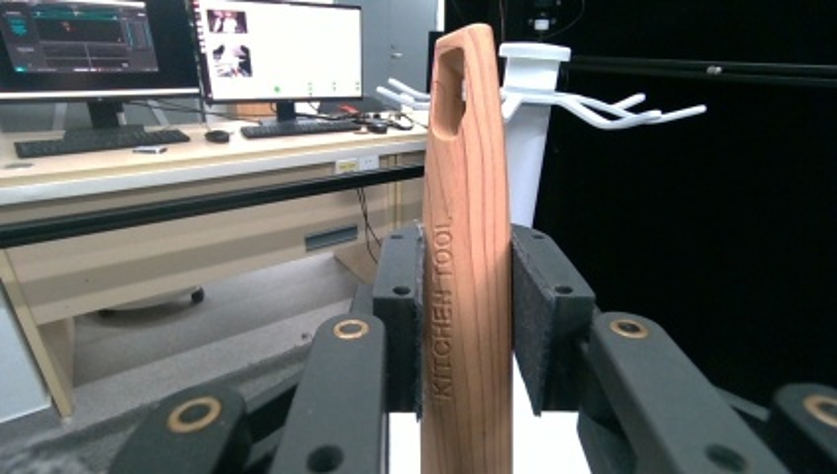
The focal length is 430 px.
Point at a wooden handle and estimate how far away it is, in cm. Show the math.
Location: (466, 342)
Opposite edges: (427, 249), (508, 249)
Size in pixels = 508 - 427 = 81 px
Actual size ≈ 1.8 cm
Distance = focal length * actual size / size in pixels = 430 * 1.8 / 81 = 9.6 cm
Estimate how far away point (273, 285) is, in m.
2.225
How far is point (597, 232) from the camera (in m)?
1.354
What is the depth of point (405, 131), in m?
1.892
